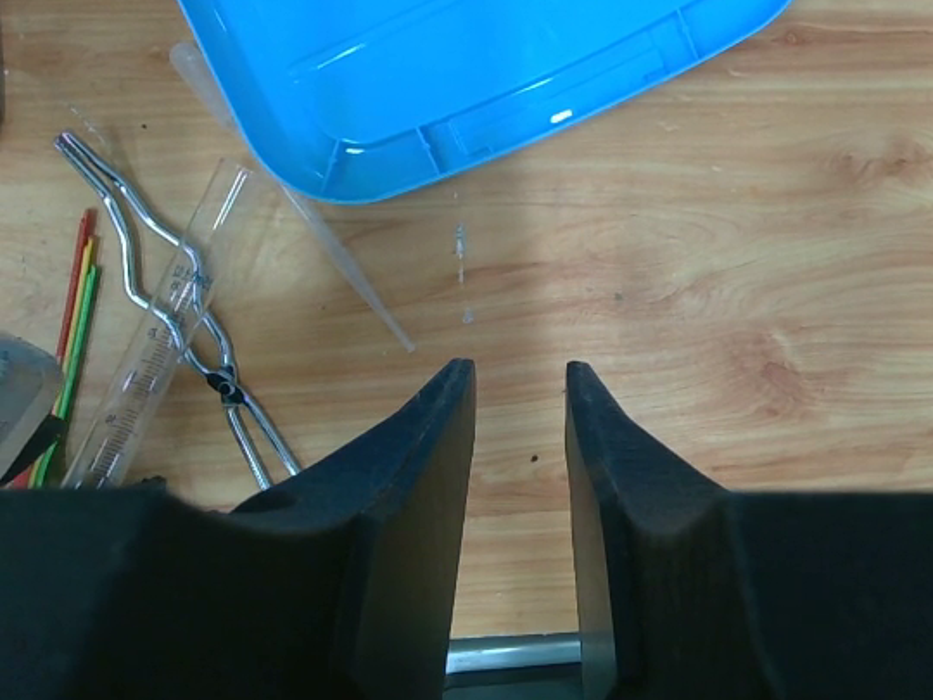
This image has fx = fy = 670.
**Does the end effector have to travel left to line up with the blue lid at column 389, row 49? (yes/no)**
yes

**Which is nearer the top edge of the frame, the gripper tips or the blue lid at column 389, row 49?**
The blue lid at column 389, row 49 is nearer the top of the frame than the gripper tips.

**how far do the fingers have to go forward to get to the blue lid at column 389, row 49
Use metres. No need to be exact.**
The approach depth from the fingertips to the blue lid at column 389, row 49 is about 0.17 meters.

